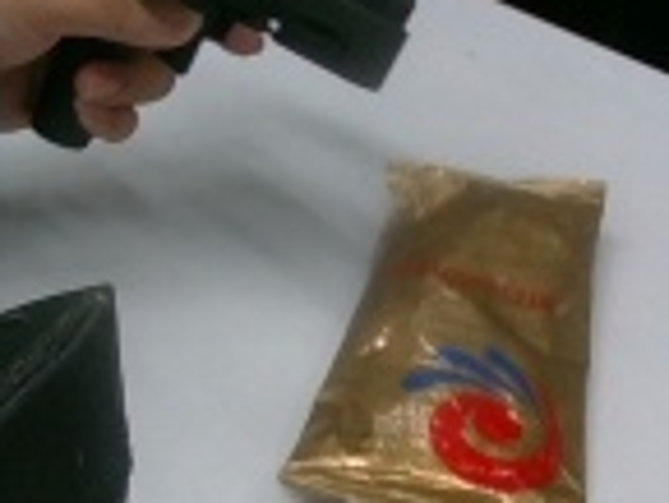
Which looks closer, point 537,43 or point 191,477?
point 191,477

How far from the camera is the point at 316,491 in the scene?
30.8 cm

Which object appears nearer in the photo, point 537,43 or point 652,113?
point 652,113

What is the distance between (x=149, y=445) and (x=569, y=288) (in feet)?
0.553

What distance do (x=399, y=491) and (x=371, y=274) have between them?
4.59 inches

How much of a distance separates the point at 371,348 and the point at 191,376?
0.225ft

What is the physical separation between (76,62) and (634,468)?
0.836 feet

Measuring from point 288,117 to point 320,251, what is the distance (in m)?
0.129

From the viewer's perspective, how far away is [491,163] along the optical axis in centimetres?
50.9

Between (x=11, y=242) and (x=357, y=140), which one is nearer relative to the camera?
(x=11, y=242)

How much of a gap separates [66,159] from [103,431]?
42.8cm

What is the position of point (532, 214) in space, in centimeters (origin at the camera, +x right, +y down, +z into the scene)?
(8.3, -1.5, 41.3)

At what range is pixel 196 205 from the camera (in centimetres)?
46.7

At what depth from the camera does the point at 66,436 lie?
0.082 m

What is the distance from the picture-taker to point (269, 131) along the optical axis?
20.88 inches

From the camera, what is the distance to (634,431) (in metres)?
0.346

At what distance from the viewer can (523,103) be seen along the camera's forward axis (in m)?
0.569

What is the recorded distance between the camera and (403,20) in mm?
410

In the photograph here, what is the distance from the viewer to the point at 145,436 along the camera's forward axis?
342mm

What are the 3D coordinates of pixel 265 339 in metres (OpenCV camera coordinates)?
(-0.026, 0.034, 0.387)

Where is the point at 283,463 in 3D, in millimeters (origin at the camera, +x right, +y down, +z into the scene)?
(-16, 71, 332)

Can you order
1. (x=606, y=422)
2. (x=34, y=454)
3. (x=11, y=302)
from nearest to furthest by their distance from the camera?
(x=34, y=454)
(x=606, y=422)
(x=11, y=302)

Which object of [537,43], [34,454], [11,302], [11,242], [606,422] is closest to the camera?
[34,454]
